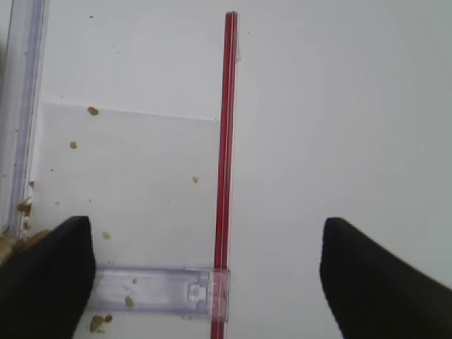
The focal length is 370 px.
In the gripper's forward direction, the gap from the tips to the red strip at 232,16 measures 9.8 in.
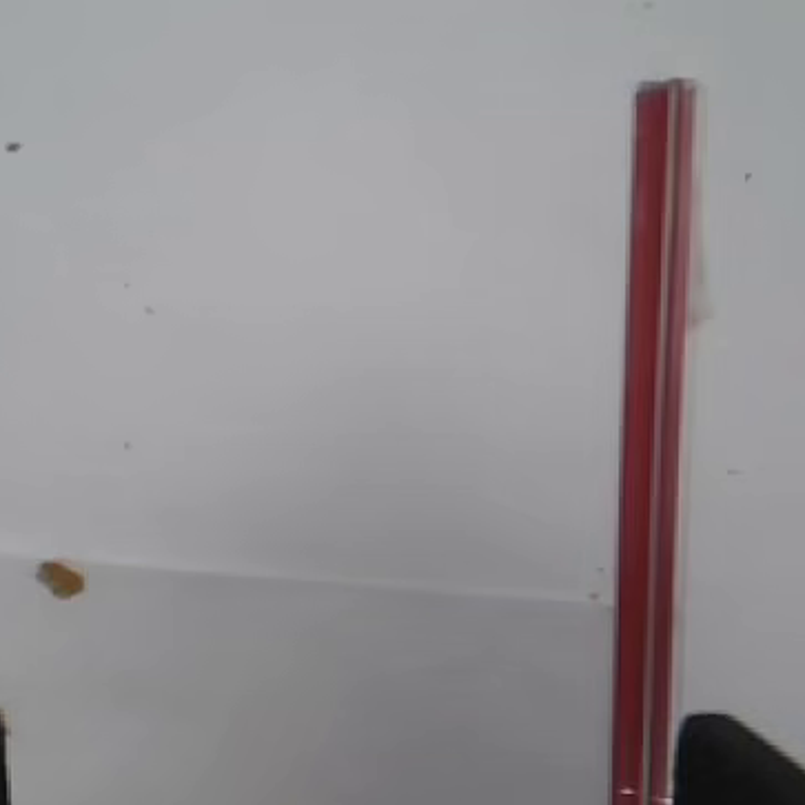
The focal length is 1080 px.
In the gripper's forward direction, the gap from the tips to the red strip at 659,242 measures 4.1 in.
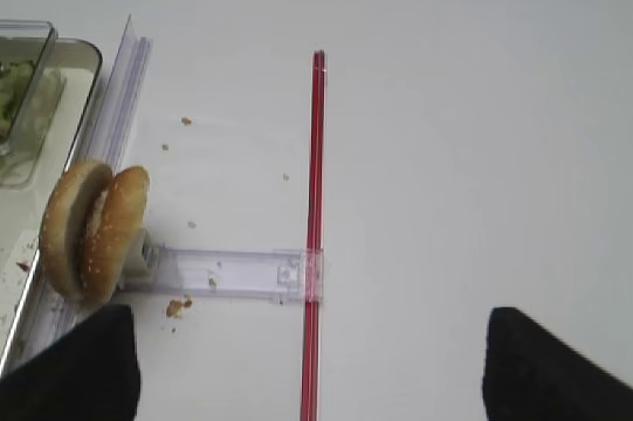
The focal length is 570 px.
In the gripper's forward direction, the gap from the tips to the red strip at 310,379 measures 7.8 in.
